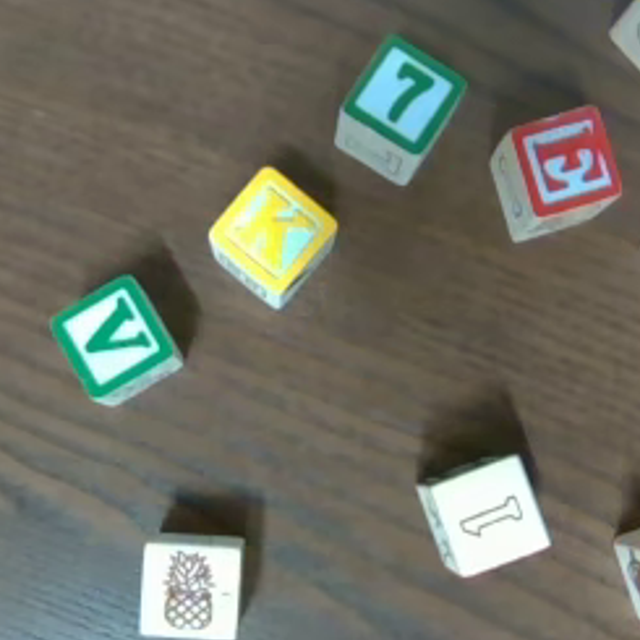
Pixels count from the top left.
**Question:** To guard the yellow-faced cube at (278, 231) against a sideways collision with the red-lettered cube at (555, 160), on which side of the yellow-faced cube at (278, 231) should a bumper go, left or right?
**Answer:** Right

**Question:** With x set to the red-lettered cube at (555, 160)'s center column, would img[:, x:] contain the yellow-faced cube at (278, 231)'s center?
**Answer:** No

